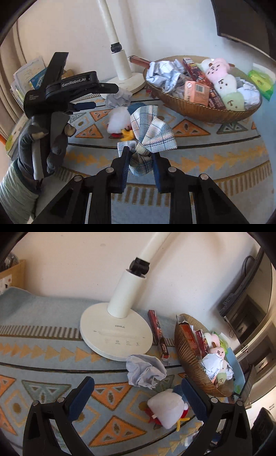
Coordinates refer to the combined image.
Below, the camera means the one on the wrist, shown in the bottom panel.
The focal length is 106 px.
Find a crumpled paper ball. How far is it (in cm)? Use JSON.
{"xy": [145, 371], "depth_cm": 13.3}
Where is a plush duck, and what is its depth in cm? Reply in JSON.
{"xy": [166, 409], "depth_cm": 12.0}
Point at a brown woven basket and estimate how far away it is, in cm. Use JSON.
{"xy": [191, 370], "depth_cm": 17.5}
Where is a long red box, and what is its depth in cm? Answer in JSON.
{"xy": [158, 335], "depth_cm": 24.3}
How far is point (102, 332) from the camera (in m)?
0.175
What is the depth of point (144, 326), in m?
0.241
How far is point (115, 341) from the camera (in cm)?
17.7
